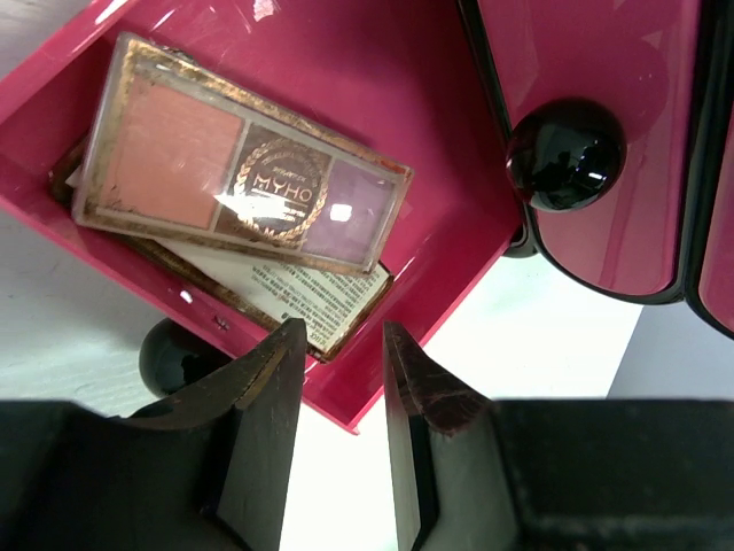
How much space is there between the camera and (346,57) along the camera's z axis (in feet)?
0.536

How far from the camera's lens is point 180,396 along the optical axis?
0.276ft

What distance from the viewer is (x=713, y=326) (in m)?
0.162

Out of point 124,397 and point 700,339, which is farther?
point 700,339

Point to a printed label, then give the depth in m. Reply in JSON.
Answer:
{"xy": [315, 301], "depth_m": 0.183}

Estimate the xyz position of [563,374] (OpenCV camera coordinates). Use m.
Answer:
(0.231, 0.106, 0.503)

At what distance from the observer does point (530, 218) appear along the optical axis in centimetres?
18.7

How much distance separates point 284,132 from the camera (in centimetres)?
13.5

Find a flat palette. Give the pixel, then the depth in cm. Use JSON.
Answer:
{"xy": [241, 172], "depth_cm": 13.1}

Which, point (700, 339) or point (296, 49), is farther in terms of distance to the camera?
point (700, 339)

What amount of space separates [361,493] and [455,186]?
0.211 metres

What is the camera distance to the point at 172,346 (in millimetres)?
138

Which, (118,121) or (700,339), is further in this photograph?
(700,339)

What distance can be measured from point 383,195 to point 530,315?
26.0cm

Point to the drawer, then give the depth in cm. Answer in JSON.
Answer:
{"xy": [459, 253], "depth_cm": 22.3}

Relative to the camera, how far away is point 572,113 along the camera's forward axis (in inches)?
4.51

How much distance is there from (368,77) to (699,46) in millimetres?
109

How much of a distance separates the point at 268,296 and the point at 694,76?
13.7cm

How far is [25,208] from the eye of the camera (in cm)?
9.9

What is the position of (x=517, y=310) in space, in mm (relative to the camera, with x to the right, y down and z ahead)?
(128, 25, 362)
